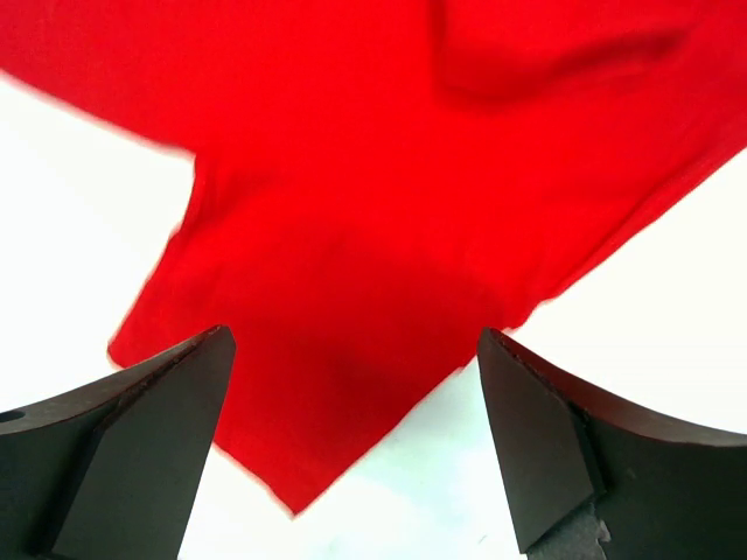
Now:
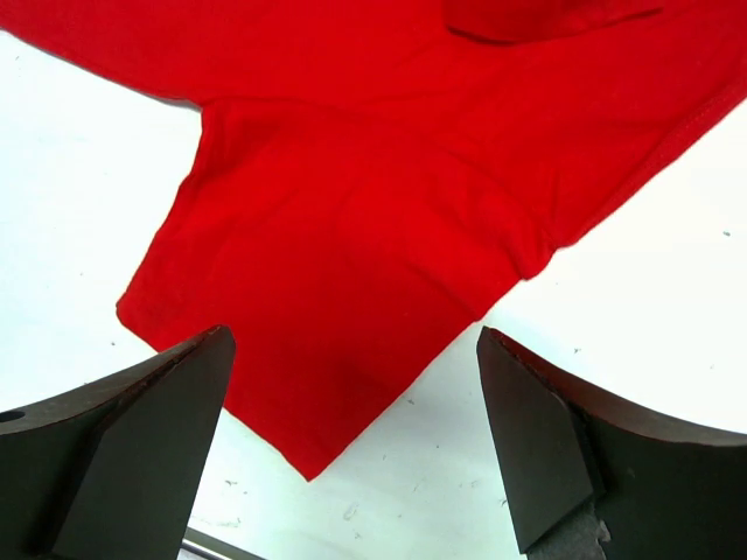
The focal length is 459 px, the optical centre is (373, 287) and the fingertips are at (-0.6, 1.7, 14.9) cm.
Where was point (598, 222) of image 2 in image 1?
[580, 277]
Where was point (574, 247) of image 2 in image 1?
[557, 300]
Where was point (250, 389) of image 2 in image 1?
[241, 423]
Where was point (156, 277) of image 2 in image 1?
[149, 316]
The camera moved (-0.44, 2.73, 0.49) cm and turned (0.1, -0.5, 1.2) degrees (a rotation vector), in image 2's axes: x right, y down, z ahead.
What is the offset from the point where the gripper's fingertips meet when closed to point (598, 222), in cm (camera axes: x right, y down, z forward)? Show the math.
In image 1: (580, 277)
Lens distortion: small
Without the rotation = (580, 277) rotated by (-0.1, 0.5, -1.2) degrees = (585, 273)
Disparity in y = 273 - 222 = 51 px
Pixels from centre = 273 - 287 = -14 px
Depth = (focal length · move down - pixels from centre · move ahead) / disparity = (459 · 2.73 - (-14) · 0.49) / 51 = (1253.07 - (-6.86)) / 51 = 1259.93 / 51 = 24.7 cm
Right of the camera = (x - centre x) · depth / focal length = (598 - 373) · 24.7 / 459 = 12.1 cm
Down from the camera = (y - centre y) · depth / focal length = (222 - 287) · 24.7 / 459 = -3.5 cm
From the fingertips = (right, down, depth) - fingertips = (12.1, -3.5, 24.7) - (-0.6, 1.7, 14.9) = (12.7, -5.2, 9.8) cm
Would the fingertips close on that exact spot? no
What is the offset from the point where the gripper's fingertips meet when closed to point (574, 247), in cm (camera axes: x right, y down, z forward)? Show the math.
In image 1: (557, 300)
Lens distortion: small
Without the rotation = (557, 300) rotated by (-0.1, 0.5, -1.2) degrees = (562, 297)
Disparity in y = 297 - 247 = 50 px
Pixels from centre = 297 - 287 = 10 px
Depth = (focal length · move down - pixels from centre · move ahead) / disparity = (459 · 2.73 - 10 · 0.49) / 50 = (1253.07 - 4.9) / 50 = 1248.17 / 50 = 25.0 cm
Right of the camera = (x - centre x) · depth / focal length = (574 - 373) · 25.0 / 459 = 10.9 cm
Down from the camera = (y - centre y) · depth / focal length = (247 - 287) · 25.0 / 459 = -2.2 cm
From the fingertips = (right, down, depth) - fingertips = (10.9, -2.2, 25.0) - (-0.6, 1.7, 14.9) = (11.5, -3.9, 10.1) cm
Would the fingertips close on that exact spot? no
